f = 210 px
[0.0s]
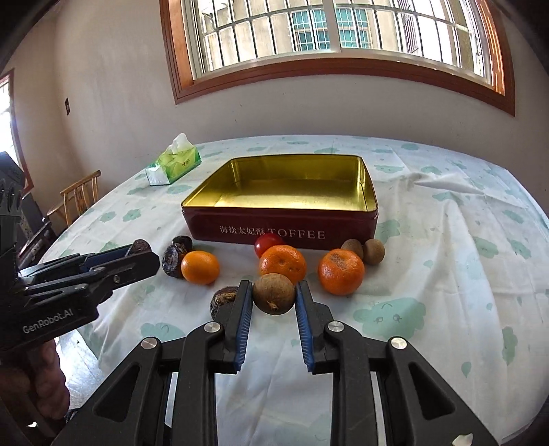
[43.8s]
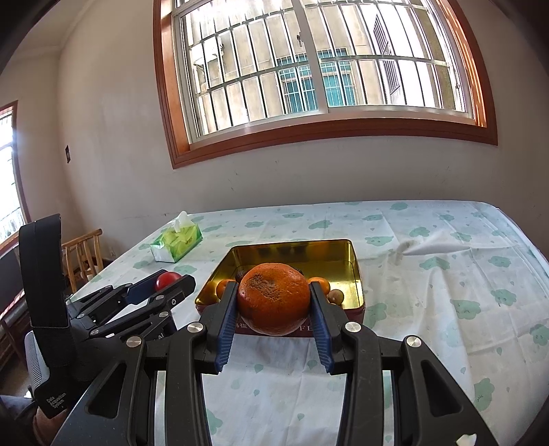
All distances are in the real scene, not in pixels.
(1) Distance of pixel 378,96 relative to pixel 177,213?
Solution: 120.3 cm
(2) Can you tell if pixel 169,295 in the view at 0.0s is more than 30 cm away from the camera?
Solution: no
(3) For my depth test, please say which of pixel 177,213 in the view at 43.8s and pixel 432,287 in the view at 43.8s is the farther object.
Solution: Pixel 177,213 in the view at 43.8s is deeper.
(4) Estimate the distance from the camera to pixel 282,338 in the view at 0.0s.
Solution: Estimated at 15.3 cm.
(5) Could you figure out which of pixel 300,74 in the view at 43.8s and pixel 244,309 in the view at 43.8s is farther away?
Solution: Looks like pixel 300,74 in the view at 43.8s.
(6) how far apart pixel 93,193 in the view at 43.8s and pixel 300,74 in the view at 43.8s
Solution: Looks like 193.0 cm.
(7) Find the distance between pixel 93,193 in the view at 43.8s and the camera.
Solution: I'd say 140.0 cm.
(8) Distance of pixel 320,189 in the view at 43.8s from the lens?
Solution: I'd estimate 79.1 cm.
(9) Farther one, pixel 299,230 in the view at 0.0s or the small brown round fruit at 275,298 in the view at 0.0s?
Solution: Probably pixel 299,230 in the view at 0.0s.
